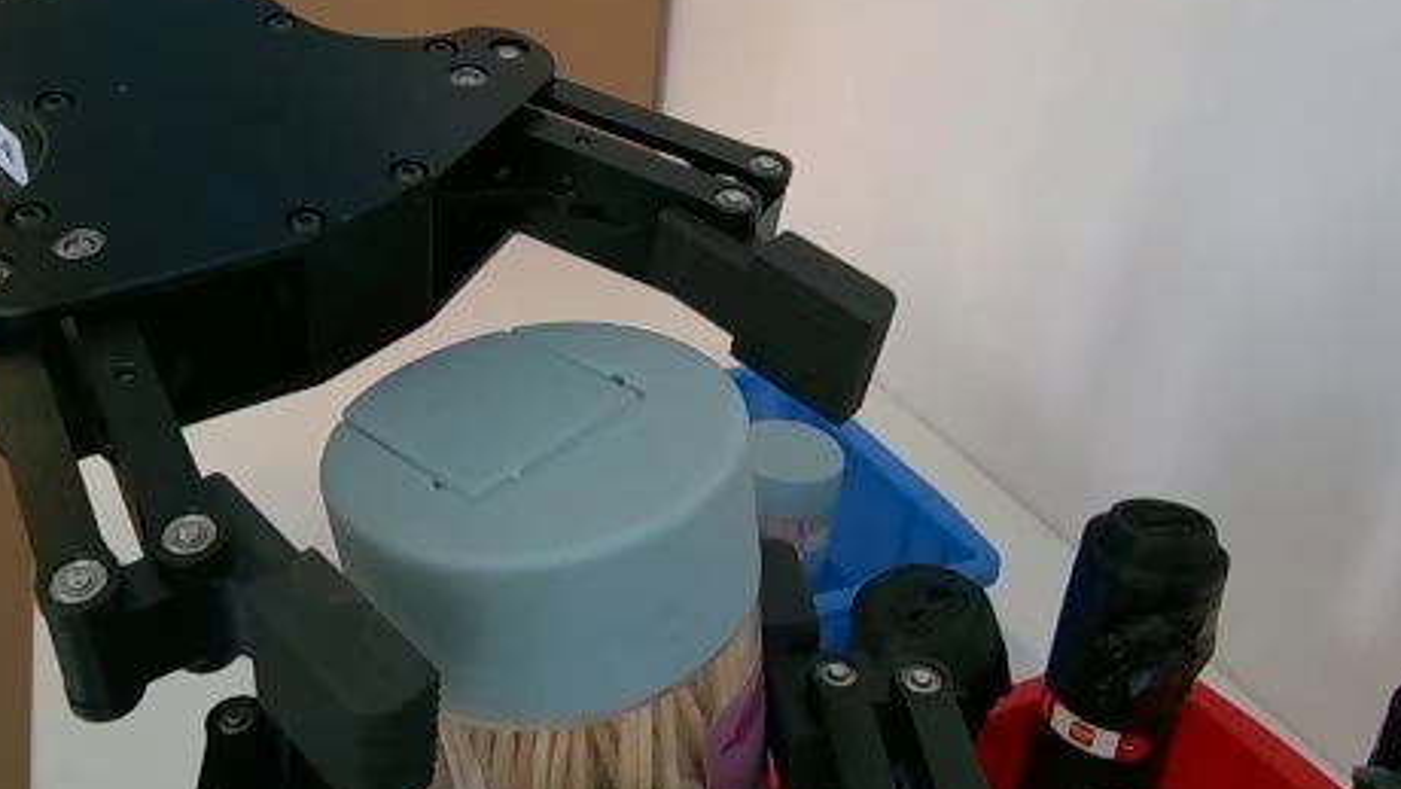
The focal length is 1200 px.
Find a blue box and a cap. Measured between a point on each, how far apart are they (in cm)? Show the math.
Blue box: pixel (890, 525), depth ~ 53.6 cm
Cap: pixel (537, 488), depth ~ 12.3 cm
Gap across the image ~ 19.0 cm
Depth gap = 53.6 - 12.3 = 41.3 cm
Straight-line distance = sqrt(gap across the image**2 + depth gap**2) = sqrt(19.0**2 + 41.3**2) = 45.5 cm
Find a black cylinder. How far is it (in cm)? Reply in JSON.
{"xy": [1146, 580], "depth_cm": 34.9}
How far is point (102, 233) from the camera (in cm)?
13.9
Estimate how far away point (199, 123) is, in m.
0.156
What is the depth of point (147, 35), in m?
0.172
